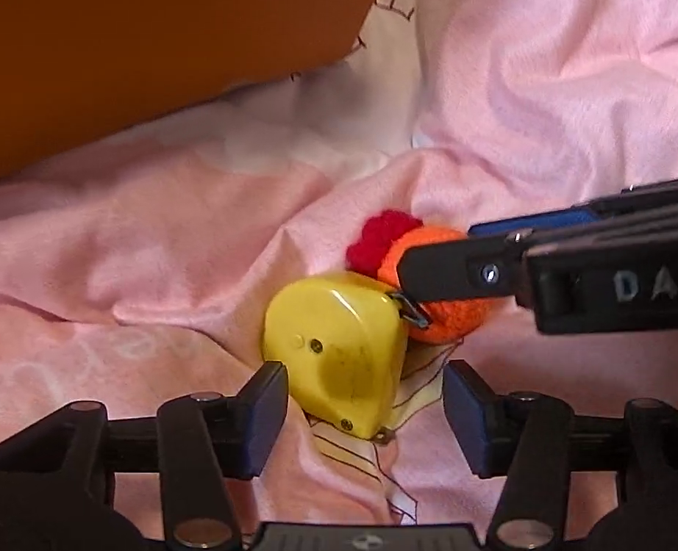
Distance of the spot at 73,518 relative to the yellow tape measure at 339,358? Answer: ~3.9 in
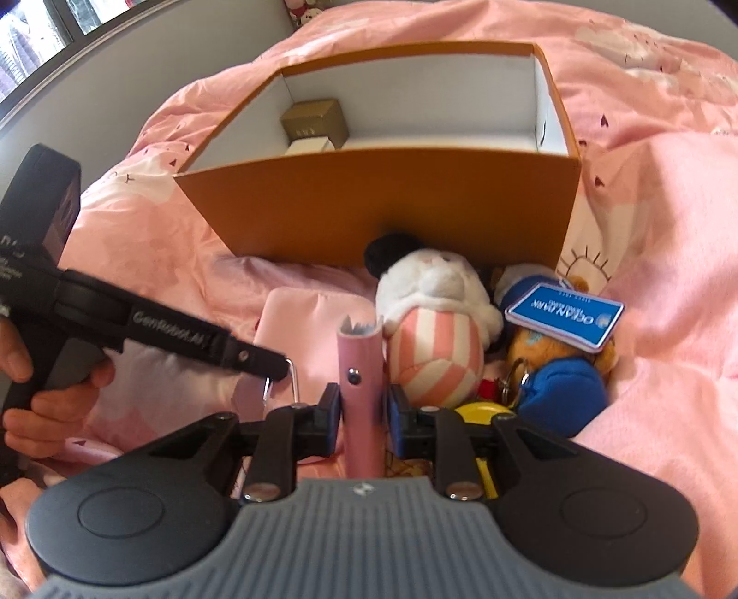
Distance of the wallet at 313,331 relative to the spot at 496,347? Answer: ~4.7 in
